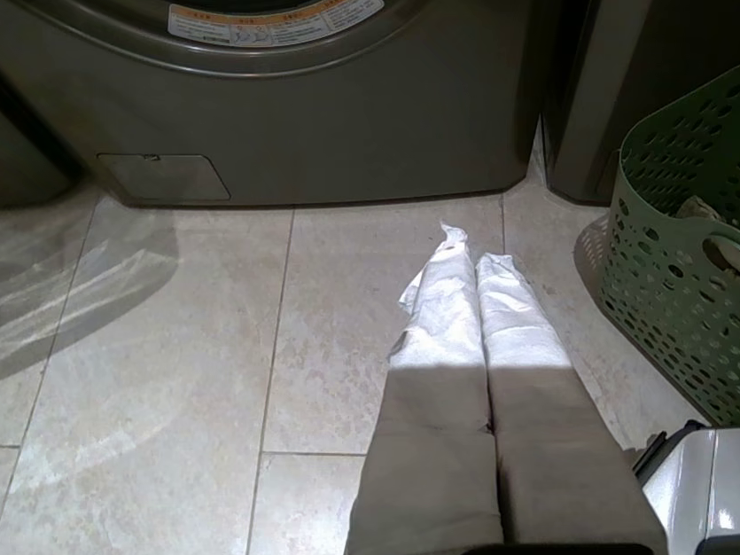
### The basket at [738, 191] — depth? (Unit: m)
0.735

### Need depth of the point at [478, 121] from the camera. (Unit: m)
0.758

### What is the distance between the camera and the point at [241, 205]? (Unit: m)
0.924

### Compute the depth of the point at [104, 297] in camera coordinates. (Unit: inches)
35.5

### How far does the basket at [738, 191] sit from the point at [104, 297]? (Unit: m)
0.913

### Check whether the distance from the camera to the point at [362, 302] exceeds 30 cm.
Yes.

